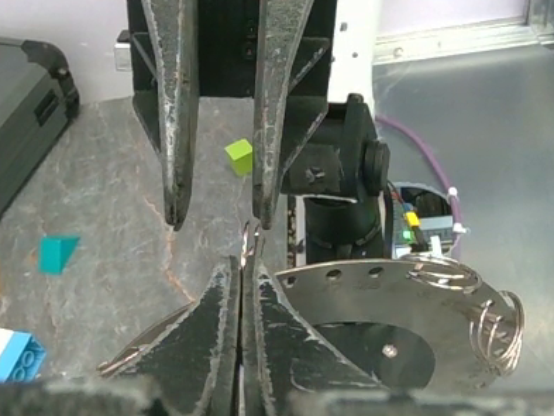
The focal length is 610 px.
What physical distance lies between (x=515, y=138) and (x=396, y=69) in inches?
6.86

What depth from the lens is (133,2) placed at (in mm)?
196

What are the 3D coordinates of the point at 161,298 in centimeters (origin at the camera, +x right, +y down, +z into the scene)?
(-10.6, 8.2, 55.5)

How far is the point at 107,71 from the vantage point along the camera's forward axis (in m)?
0.807

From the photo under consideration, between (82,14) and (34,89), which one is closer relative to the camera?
(34,89)

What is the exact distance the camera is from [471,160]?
60.6 centimetres

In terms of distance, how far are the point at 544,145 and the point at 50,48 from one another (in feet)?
1.834

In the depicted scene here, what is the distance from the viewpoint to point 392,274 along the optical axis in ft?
0.517

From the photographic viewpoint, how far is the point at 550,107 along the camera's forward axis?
63.6 centimetres

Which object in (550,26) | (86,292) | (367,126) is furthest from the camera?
(550,26)

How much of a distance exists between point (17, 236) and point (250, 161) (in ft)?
0.863

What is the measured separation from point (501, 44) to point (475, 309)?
0.630 m

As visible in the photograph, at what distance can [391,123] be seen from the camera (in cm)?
65.7

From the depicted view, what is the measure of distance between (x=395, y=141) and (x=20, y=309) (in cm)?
41.0

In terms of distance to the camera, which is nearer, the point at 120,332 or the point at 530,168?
the point at 120,332

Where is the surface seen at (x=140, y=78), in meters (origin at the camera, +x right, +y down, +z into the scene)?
(-0.048, -0.046, 0.212)

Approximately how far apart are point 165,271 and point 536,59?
47.1 cm

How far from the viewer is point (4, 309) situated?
0.578 m

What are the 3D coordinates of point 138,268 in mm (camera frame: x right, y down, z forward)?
(-134, 58, 585)

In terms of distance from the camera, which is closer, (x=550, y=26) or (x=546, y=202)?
(x=546, y=202)

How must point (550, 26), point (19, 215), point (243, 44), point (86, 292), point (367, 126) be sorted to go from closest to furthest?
point (243, 44) → point (367, 126) → point (86, 292) → point (19, 215) → point (550, 26)

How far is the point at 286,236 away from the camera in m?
0.581

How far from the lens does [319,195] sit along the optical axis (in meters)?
0.469
